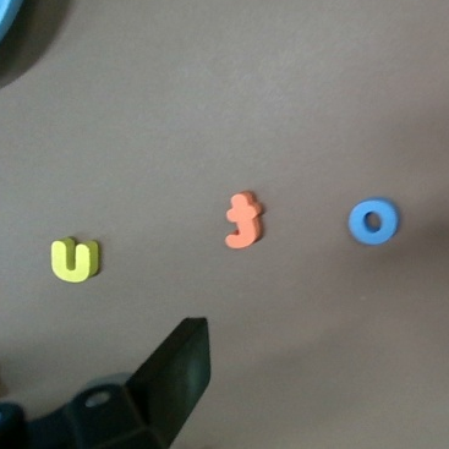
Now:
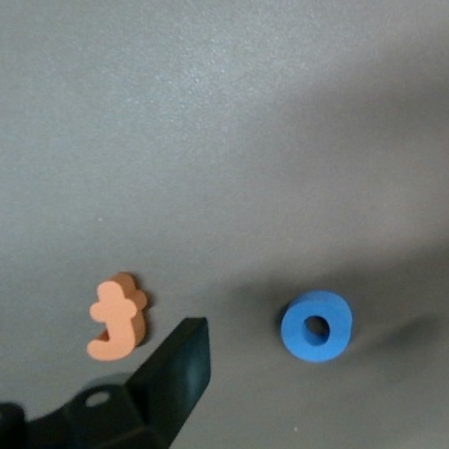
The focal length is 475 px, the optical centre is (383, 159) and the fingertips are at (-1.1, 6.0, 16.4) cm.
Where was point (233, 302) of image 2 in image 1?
[317, 207]
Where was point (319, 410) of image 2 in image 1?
[377, 281]
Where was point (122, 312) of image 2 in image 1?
[247, 215]
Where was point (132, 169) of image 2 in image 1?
[249, 121]
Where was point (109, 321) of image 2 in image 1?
[239, 221]
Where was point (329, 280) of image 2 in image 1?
[380, 189]
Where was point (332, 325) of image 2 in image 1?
[383, 219]
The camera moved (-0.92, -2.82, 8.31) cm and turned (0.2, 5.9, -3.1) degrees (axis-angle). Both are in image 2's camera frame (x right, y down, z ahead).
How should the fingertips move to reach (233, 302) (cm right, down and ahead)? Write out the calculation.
In image 1: (317, 207)
Lens distortion: small
With the camera's turn undone = (317, 207) rotated by (-0.2, -5.9, 3.1) degrees = (264, 205)
Shift in y = 205 - 302 = -97 px
Pixels from centre = 205 - 159 = 46 px
Depth = (focal length * move down - pixels from centre * move ahead) / shift = (475 * (-2.82) - 46 * 8.31) / (-97) = (-1339.5 - 382.26) / (-97) = -1721.76 / (-97) = 17.8 cm
Right of the camera = (x - centre x) * depth / focal length = (233 - 383) * 17.8 / 475 = -5.6 cm
Down from the camera = (y - centre y) * depth / focal length = (302 - 159) * 17.8 / 475 = 5.4 cm
Offset = (right, down, depth) - fingertips = (-5.6, 5.4, 17.8) - (-1.1, 6.0, 16.4) = (-4.5, -0.6, 1.4) cm
Between the fingers? maybe
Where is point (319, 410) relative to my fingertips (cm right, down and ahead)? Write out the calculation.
In image 1: (377, 281)
Lens distortion: small
With the camera's turn undone = (377, 281) rotated by (-0.2, -5.9, 3.1) degrees = (321, 282)
Shift in y = 282 - 410 = -128 px
Pixels from centre = 282 - 159 = 123 px
Depth = (focal length * move down - pixels from centre * move ahead) / shift = (475 * (-2.82) - 123 * 8.31) / (-128) = (-1339.5 - 1022.13) / (-128) = -2361.63 / (-128) = 18.5 cm
Right of the camera = (x - centre x) * depth / focal length = (319 - 383) * 18.5 / 475 = -2.5 cm
Down from the camera = (y - centre y) * depth / focal length = (410 - 159) * 18.5 / 475 = 9.8 cm
Offset = (right, down, depth) - fingertips = (-2.5, 9.8, 18.5) - (-1.1, 6.0, 16.4) = (-1.4, 3.8, 2.1) cm
Between the fingers? no
